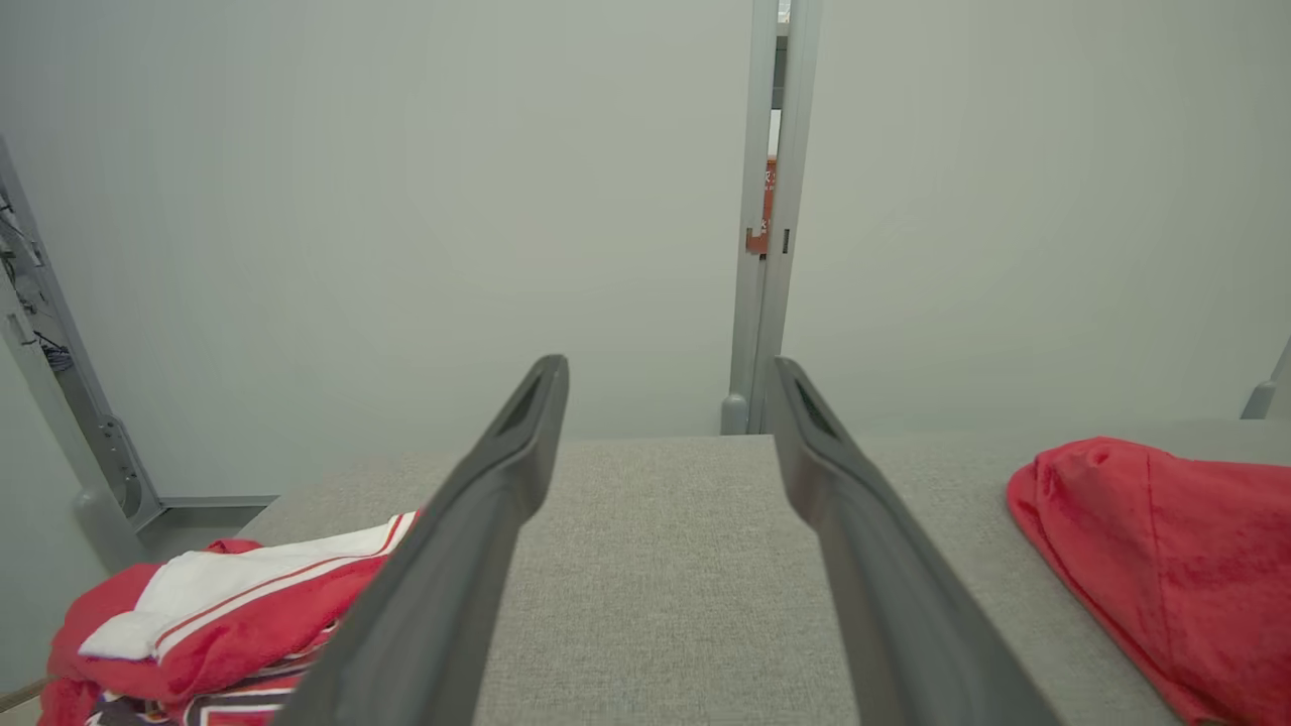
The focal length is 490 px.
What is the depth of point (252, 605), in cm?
21.3
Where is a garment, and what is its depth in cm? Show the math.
Pixel: (1170, 545)
Edges: (1148, 447), (1148, 678)
Span in the image = 678 - 447 = 231 px
Actual span ≈ 11.7 cm
Depth = focal length * actual span / span in the image = 490 * 11.7 / 231 = 24.8 cm
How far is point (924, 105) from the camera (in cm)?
62.1
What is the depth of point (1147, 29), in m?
0.59
